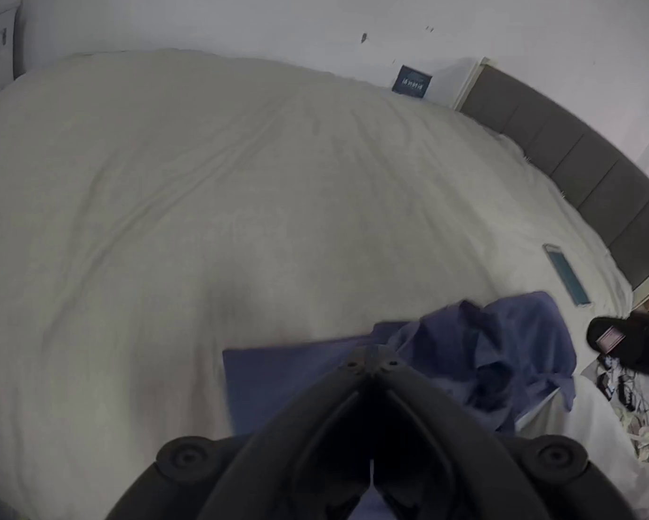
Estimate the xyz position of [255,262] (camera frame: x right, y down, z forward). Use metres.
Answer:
(-0.066, 0.003, 0.254)

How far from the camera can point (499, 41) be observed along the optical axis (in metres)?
0.84

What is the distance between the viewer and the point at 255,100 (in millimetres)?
487

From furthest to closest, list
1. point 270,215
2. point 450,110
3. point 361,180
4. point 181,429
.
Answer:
1. point 450,110
2. point 361,180
3. point 270,215
4. point 181,429

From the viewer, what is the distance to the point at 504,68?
964 millimetres

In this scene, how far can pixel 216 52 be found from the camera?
0.78 meters

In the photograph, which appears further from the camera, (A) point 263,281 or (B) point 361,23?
(B) point 361,23

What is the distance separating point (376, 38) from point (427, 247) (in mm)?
1033

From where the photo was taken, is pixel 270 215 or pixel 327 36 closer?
pixel 270 215

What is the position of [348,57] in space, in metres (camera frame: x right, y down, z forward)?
(0.069, -0.840, 0.903)

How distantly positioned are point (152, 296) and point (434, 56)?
4.478 ft

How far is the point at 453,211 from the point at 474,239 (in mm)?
64

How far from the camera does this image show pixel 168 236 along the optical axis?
9.48 inches

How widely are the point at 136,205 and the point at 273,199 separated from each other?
0.16 metres

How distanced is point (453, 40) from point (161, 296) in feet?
4.66

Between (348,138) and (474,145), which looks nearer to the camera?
(348,138)

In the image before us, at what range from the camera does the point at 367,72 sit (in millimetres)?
968

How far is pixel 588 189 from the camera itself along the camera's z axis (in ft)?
1.75

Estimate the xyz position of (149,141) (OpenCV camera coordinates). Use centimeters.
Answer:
(-26.5, -16.3, 31.8)

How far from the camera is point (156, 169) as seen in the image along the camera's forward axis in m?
0.29

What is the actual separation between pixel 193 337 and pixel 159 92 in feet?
1.69

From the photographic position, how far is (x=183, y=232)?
25.0 centimetres

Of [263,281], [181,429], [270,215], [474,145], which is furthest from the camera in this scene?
[474,145]
